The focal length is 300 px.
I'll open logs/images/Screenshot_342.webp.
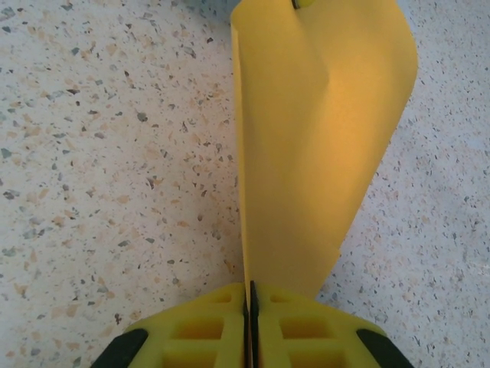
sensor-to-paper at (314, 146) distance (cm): 12.0
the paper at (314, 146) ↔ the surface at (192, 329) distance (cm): 8.1
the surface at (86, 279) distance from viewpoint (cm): 8.9
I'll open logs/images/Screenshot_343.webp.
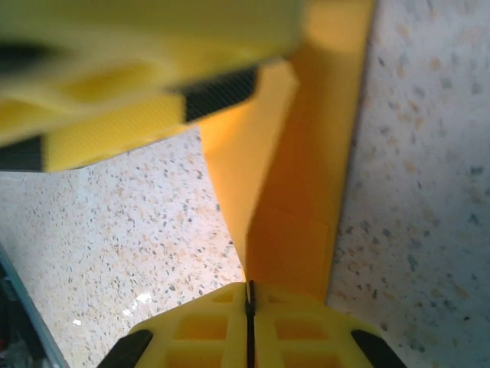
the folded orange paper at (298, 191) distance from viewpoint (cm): 10.0
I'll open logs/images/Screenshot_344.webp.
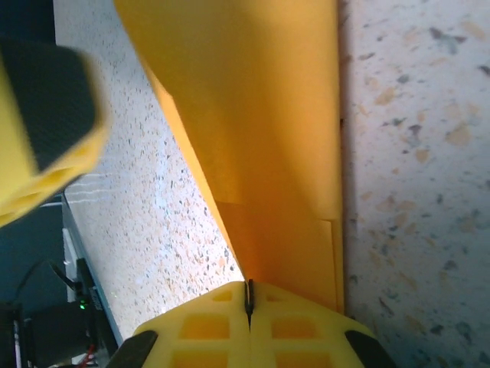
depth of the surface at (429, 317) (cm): 6.0
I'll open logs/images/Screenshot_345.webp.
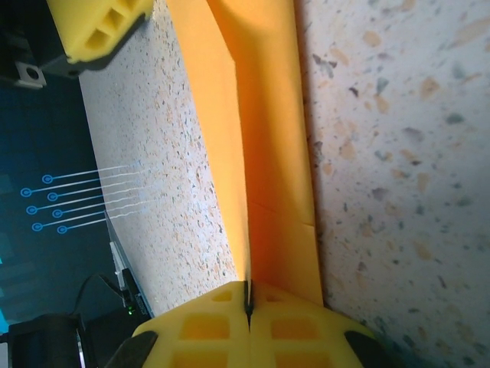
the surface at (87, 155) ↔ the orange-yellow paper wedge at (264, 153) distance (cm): 60.6
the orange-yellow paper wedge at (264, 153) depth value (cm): 7.5
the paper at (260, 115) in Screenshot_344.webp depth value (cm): 8.2
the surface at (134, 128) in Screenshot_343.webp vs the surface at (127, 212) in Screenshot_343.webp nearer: surface at (134, 128) in Screenshot_343.webp
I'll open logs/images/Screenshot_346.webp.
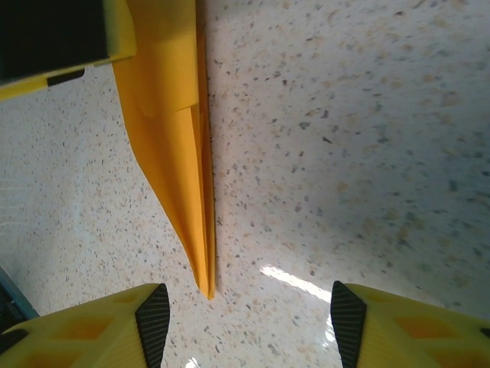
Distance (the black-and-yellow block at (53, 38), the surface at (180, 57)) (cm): 7.3
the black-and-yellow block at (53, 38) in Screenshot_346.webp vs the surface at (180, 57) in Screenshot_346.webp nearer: black-and-yellow block at (53, 38) in Screenshot_346.webp
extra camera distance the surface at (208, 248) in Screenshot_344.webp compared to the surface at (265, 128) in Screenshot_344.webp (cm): 4.9
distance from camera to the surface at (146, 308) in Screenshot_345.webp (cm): 38.2
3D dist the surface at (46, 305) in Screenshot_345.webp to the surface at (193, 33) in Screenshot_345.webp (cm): 74.8
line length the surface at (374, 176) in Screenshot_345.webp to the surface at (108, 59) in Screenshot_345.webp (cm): 14.0
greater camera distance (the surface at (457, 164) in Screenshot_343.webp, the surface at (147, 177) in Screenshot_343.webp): surface at (147, 177) in Screenshot_343.webp
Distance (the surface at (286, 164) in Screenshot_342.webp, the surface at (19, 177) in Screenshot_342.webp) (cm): 8.7
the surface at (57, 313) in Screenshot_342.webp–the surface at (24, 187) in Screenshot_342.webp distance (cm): 3.8
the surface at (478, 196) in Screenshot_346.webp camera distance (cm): 9.0
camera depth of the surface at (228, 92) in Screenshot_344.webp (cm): 8.6
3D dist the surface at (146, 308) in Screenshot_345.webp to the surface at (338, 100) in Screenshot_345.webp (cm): 39.5
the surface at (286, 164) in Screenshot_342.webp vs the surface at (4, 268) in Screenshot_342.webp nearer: surface at (4, 268) in Screenshot_342.webp
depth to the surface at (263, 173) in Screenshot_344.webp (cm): 8.5
